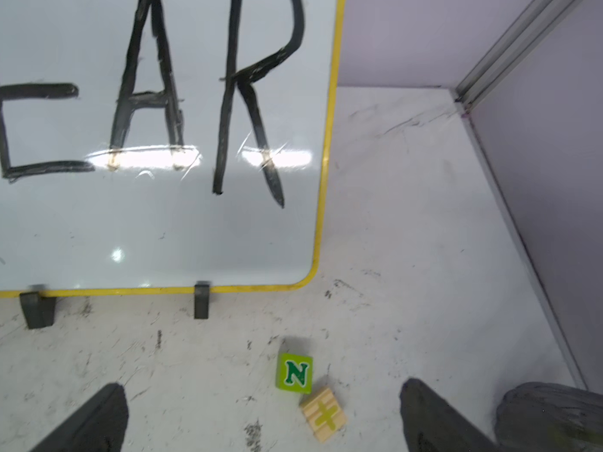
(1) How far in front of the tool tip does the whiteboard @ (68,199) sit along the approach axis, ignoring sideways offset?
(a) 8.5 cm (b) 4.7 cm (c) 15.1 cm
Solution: (c) 15.1 cm
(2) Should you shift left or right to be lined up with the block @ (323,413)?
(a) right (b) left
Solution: (a) right
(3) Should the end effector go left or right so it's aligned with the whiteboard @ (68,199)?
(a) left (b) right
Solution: (a) left
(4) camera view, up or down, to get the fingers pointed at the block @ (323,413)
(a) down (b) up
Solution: (a) down
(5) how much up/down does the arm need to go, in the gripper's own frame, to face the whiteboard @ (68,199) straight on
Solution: up 0.7 cm
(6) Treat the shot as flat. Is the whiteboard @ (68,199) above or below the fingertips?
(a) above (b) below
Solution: (a) above
